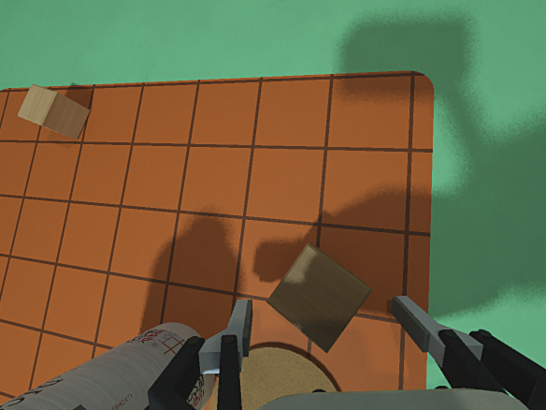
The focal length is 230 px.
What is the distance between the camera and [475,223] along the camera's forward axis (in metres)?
0.142

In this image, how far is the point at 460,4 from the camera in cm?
16.4

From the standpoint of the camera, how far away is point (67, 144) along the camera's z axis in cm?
21.9

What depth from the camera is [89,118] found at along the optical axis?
218mm

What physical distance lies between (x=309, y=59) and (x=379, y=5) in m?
0.063

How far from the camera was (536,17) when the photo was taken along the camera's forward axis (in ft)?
0.500

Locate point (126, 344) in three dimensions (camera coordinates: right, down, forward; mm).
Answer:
(-85, 81, 136)

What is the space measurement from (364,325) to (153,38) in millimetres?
291

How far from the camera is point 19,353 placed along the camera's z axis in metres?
0.195

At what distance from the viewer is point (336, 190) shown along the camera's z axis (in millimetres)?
161

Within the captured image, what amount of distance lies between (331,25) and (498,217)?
0.176 meters

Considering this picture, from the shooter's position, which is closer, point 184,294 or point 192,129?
point 184,294

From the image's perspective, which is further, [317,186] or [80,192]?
[80,192]

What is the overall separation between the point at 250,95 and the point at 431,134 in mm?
133

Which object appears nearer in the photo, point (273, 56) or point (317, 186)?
point (317, 186)

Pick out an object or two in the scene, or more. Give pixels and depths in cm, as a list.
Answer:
- cube [319, 296]: 11.7 cm
- block [53, 111]: 19.4 cm

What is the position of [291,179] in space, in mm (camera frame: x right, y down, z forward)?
(13, -18, 169)

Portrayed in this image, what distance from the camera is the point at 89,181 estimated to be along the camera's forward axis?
207mm
